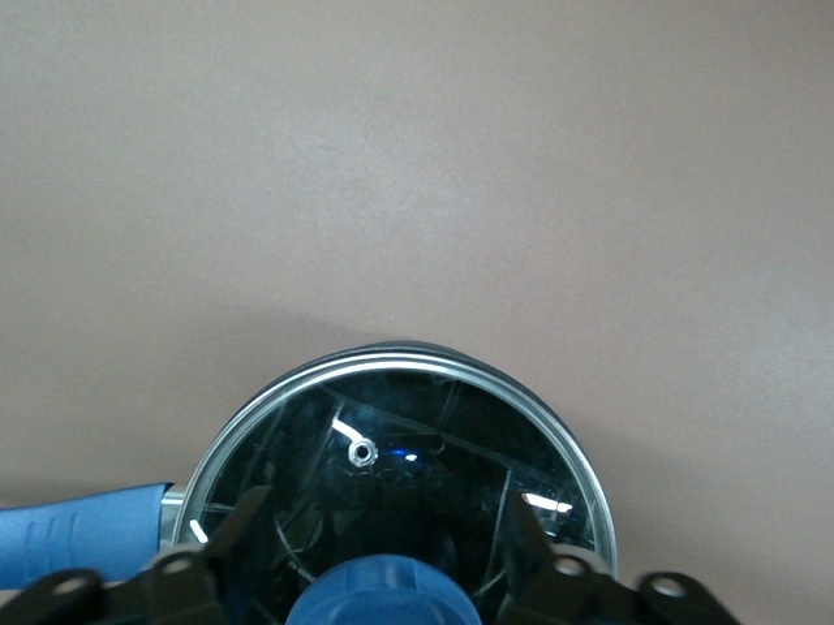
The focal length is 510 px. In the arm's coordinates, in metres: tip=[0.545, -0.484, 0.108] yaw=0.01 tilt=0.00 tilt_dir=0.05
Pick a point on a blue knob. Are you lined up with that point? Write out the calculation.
Blue knob: pixel (385, 593)
Spot straight below the gripper: (394, 471)
Offset right in the picture ≈ 0.000 m
Offset up in the picture ≈ -0.014 m
Picture right, in the arm's axes = (cos(yaw), sin(yaw)) = (cos(0.01), sin(0.01)) = (1.000, 0.010)
Picture up, in the arm's axes = (-sin(yaw), cos(yaw)) = (-0.010, 1.000)
Move = offset right × picture right + offset up × picture up = 0.000 × (1.000, 0.010) + (-0.014) × (-0.010, 1.000) = (0.000, -0.014) m
Target = tip + move = (0.545, -0.484) + (0.000, -0.014) = (0.545, -0.498) m
Length of the move = √(0.000² + (-0.014)²) = 0.014 m
Lined up (within 0.02 m)? 0.014 < 0.02, so yes
